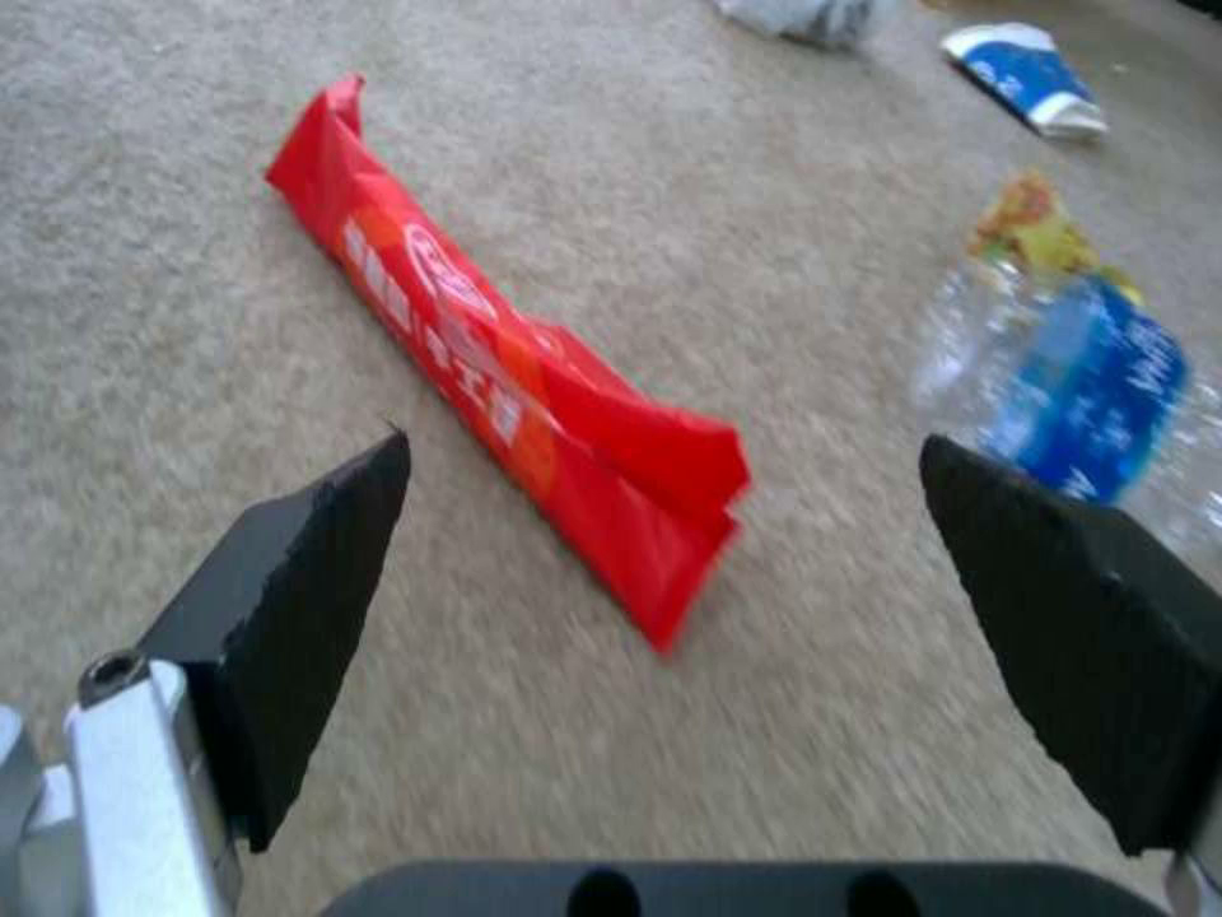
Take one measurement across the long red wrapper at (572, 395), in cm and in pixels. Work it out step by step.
Actual size ≈ 21.0 cm
Edges: (317, 94), (714, 562)
Size in the image = sqrt((714 - 317)^2 + (562 - 94)^2) = 614 px
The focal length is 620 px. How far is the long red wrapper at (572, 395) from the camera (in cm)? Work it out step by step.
Depth = focal length * actual size / size in the image = 620 * 21.0 / 614 = 21.2 cm
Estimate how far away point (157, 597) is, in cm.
17.1
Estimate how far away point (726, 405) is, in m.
0.255
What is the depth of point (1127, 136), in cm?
54.6
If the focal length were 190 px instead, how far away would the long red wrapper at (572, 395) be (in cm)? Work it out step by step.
Depth = focal length * actual size / size in the image = 190 * 21.0 / 614 = 6.5 cm
